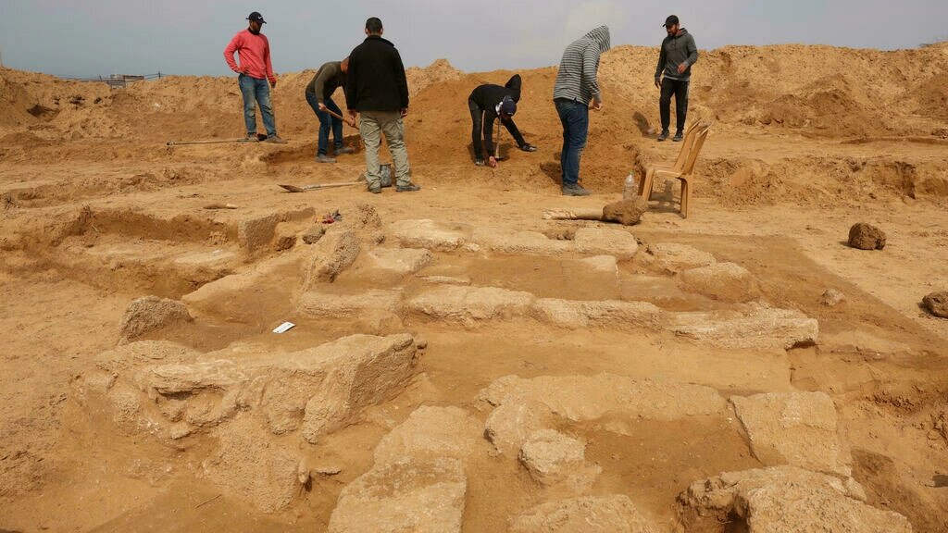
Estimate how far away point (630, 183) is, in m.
5.65
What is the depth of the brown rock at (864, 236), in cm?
455.9
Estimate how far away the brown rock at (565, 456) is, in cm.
207.2
